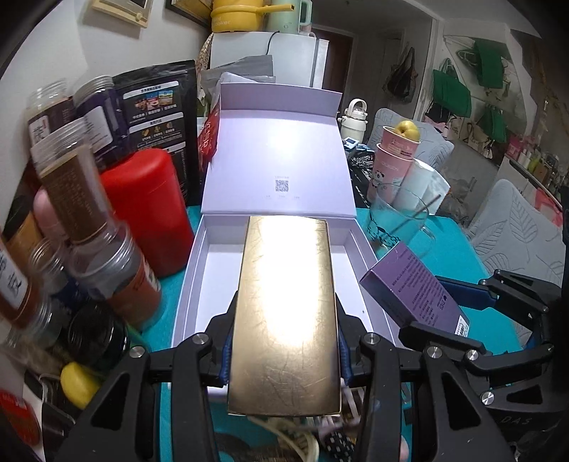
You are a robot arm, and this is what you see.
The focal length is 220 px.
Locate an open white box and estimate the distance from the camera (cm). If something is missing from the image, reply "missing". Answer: 199,284, 25.3 centimeters
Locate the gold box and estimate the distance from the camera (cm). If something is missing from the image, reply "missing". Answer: 285,313, 8.8 centimeters
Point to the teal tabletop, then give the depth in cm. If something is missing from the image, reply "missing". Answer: 459,256, 35.0 centimeters
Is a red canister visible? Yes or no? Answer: Yes.
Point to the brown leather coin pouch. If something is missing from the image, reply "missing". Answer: missing
